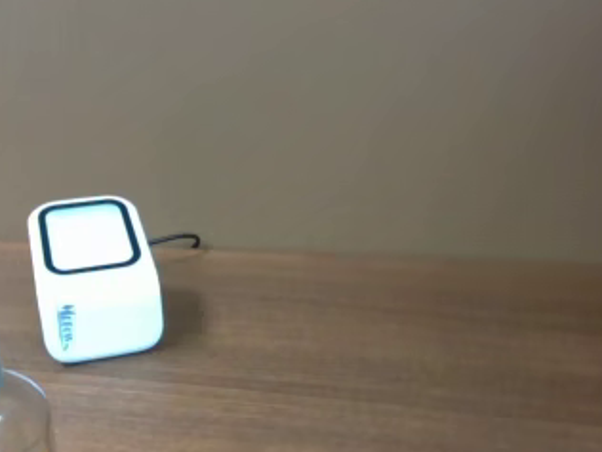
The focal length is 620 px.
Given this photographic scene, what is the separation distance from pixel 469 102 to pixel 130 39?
31.0 cm

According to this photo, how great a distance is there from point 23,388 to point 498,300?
0.44 meters

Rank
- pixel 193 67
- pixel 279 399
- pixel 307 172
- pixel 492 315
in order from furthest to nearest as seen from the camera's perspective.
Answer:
pixel 307 172 > pixel 193 67 > pixel 492 315 > pixel 279 399

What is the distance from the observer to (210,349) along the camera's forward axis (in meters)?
0.46

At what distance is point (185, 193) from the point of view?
618 millimetres

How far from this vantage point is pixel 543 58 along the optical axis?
1.865 feet

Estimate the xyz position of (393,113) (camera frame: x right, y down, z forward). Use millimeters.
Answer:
(80, -100, 587)

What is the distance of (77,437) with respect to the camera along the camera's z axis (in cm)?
36.1

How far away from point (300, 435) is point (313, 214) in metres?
0.28

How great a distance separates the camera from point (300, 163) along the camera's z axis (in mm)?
606

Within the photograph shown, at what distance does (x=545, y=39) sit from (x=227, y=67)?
269 millimetres

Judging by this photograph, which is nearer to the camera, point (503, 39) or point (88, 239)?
point (88, 239)

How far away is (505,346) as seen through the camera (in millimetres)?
495

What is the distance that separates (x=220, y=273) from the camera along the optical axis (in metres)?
0.58

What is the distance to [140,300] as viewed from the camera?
0.44 meters

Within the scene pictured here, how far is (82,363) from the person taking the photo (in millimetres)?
435

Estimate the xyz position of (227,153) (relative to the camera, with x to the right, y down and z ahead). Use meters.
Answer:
(-0.073, -0.069, 0.602)

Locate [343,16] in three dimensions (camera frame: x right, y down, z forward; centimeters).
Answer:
(3.4, -17.9, 55.5)

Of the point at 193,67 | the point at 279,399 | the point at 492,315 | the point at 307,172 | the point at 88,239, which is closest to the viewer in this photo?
the point at 279,399

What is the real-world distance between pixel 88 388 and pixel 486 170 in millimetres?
407

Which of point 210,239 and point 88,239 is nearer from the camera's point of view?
point 88,239

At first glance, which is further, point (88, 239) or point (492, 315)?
point (492, 315)

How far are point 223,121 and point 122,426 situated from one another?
31.5 cm
